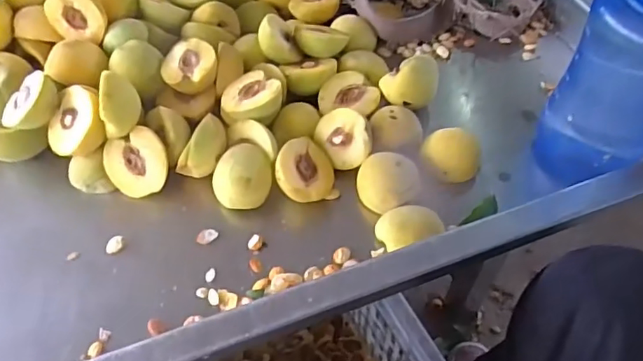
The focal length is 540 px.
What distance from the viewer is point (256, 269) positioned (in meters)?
0.46

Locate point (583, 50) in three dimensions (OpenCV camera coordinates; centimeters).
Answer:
(21.0, -10.4, 43.1)

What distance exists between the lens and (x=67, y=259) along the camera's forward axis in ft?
1.57

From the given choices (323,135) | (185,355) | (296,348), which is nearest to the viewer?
(185,355)

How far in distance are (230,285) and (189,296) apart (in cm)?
3.6

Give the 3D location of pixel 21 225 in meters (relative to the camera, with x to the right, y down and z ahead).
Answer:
(-0.282, 0.042, 0.505)

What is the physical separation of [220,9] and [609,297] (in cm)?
47.4

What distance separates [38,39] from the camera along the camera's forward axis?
572mm

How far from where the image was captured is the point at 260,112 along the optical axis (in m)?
0.51

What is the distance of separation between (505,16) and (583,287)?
0.35 m

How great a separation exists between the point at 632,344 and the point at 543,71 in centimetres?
34.4

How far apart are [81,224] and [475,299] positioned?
0.61 m

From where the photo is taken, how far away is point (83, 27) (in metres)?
0.57

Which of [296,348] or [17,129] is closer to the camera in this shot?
[17,129]

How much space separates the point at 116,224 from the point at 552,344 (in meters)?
0.38

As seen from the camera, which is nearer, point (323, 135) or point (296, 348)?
point (323, 135)

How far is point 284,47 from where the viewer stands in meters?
0.56

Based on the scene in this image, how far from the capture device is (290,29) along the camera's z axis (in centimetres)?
57.6

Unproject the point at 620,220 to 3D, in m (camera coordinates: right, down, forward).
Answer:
(0.542, 0.073, 0.972)

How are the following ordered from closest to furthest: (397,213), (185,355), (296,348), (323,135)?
(185,355)
(397,213)
(323,135)
(296,348)

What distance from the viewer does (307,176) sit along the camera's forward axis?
48.2 cm

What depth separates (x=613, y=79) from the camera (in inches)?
16.73

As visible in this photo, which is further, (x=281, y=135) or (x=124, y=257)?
(x=281, y=135)
